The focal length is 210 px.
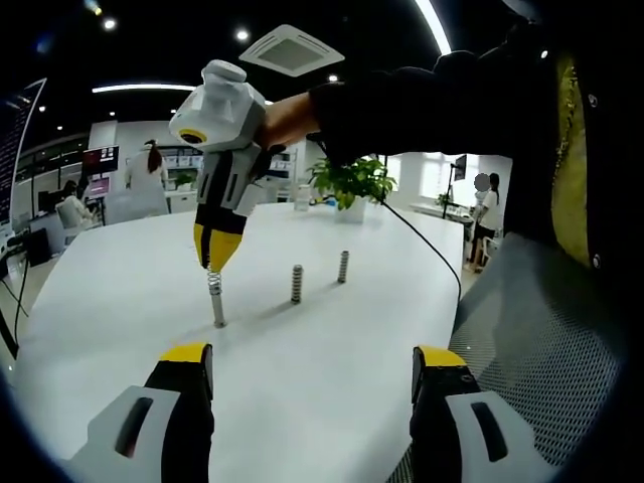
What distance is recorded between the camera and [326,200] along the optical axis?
1.594m

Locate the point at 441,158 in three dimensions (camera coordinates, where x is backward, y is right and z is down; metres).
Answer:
(-4.129, 2.974, -2.187)

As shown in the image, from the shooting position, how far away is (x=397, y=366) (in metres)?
0.196

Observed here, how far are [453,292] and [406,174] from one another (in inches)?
203.52

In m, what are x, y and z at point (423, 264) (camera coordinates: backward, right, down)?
(-0.514, 0.281, 0.038)

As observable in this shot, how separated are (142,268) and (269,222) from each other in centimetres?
54.2

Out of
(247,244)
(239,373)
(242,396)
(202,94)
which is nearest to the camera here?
(202,94)

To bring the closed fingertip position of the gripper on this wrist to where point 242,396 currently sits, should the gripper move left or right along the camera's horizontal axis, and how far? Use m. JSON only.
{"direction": "left", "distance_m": 0.070}

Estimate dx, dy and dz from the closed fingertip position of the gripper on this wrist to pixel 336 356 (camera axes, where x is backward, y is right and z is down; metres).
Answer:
(-0.096, 0.018, 0.058)

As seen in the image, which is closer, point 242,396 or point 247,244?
point 242,396

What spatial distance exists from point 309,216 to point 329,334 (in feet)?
2.691

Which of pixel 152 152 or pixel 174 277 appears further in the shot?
pixel 152 152

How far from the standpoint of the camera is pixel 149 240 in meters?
0.502

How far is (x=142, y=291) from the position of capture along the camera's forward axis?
10.45 inches

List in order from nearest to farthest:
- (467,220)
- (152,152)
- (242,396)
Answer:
(242,396), (152,152), (467,220)

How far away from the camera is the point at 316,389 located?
16.7cm

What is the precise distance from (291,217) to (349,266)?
56.2 centimetres

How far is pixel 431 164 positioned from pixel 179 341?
550.3 centimetres

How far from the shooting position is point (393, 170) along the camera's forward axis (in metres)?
4.893

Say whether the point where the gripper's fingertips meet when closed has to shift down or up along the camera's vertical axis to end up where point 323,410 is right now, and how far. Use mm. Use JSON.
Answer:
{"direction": "down", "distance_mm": 79}

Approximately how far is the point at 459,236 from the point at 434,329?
92.9 cm

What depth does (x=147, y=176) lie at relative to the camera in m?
1.615

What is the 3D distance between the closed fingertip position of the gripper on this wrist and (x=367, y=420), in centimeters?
9.6

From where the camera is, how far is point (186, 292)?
0.294 meters

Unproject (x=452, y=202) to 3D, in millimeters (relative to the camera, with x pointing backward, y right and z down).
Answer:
(-2575, 1953, -680)

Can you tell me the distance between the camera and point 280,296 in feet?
1.061

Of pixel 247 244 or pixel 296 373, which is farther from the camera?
pixel 247 244
